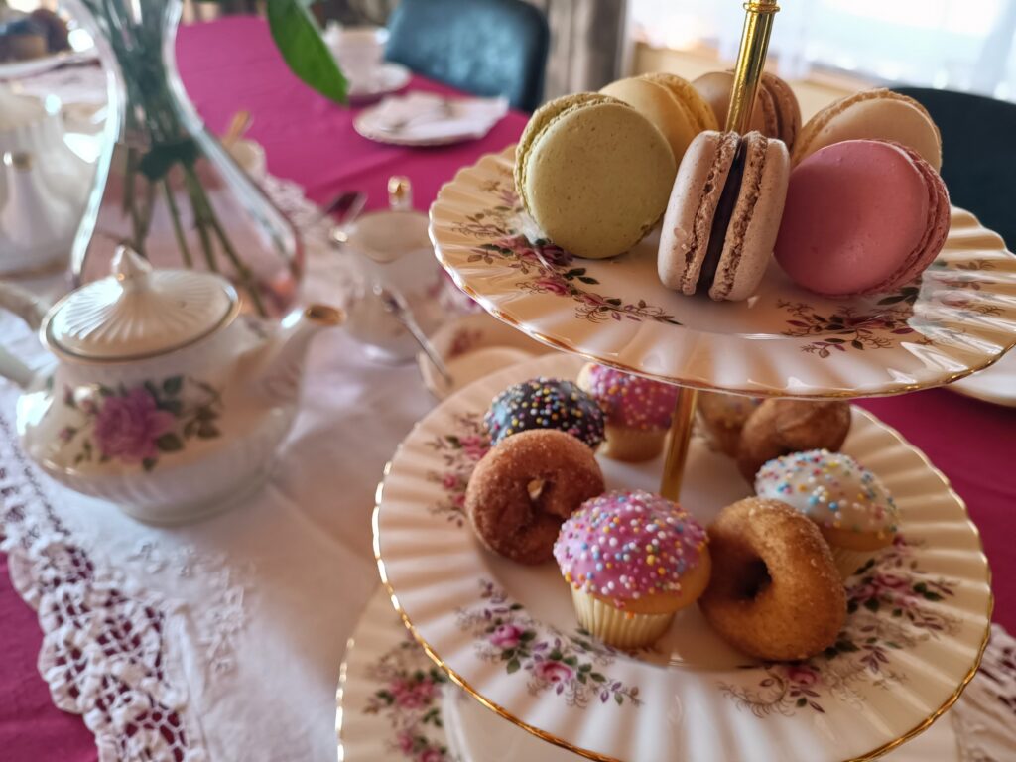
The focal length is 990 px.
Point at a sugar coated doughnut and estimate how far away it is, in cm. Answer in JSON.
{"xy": [772, 581], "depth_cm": 29.7}
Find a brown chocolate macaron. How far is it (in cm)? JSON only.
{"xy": [724, 214], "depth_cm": 24.9}
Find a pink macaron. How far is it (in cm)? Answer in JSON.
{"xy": [862, 219], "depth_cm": 25.0}
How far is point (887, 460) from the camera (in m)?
0.370
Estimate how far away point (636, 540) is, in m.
0.298
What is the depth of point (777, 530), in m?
0.296
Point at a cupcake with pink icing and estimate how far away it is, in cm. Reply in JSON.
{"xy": [631, 564], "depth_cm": 29.4}
